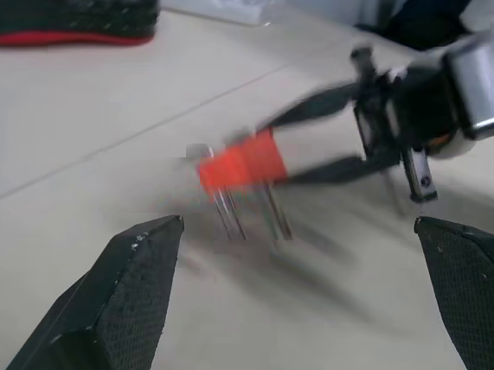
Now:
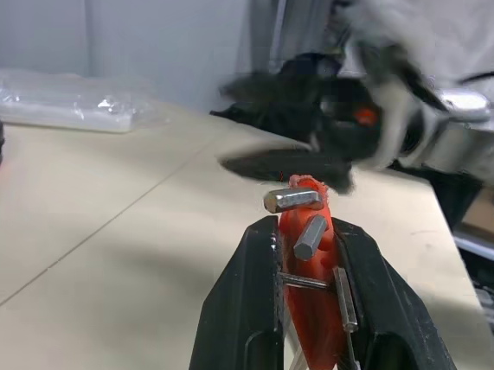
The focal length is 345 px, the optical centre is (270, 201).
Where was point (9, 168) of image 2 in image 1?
[157, 41]
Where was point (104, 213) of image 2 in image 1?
[233, 82]
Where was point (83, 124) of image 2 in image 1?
[220, 13]
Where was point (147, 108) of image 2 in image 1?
[277, 4]
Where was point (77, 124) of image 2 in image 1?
[215, 12]
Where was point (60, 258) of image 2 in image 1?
[198, 105]
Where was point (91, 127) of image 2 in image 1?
[225, 17]
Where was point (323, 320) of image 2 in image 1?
on the gripper
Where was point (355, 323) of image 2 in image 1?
on the gripper
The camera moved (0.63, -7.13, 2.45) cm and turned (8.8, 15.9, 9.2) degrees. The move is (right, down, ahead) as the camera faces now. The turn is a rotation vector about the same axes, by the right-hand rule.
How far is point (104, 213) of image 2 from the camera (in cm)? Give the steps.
Same point in image 1: (233, 82)
Lens distortion: small
Without the rotation = (233, 82) rotated by (-8.8, -15.9, -9.2) degrees = (119, 148)
Disparity in y = 148 - 213 = -65 px
Pixels from centre = 148 - 201 = -53 px
Depth = (focal length · move down - pixels from centre · move ahead) / disparity = (345 · (-7.13) - (-53) · 2.45) / (-65) = (-2459.85 - (-129.85)) / (-65) = -2330 / (-65) = 35.8 cm
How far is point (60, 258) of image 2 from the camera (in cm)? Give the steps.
Same point in image 1: (198, 105)
Lens distortion: small
Without the rotation = (198, 105) rotated by (-8.8, -15.9, -9.2) degrees = (81, 175)
Disparity in y = 175 - 258 = -83 px
Pixels from centre = 175 - 201 = -26 px
Depth = (focal length · move down - pixels from centre · move ahead) / disparity = (345 · (-7.13) - (-26) · 2.45) / (-83) = (-2459.85 - (-63.7)) / (-83) = -2396.15 / (-83) = 28.9 cm
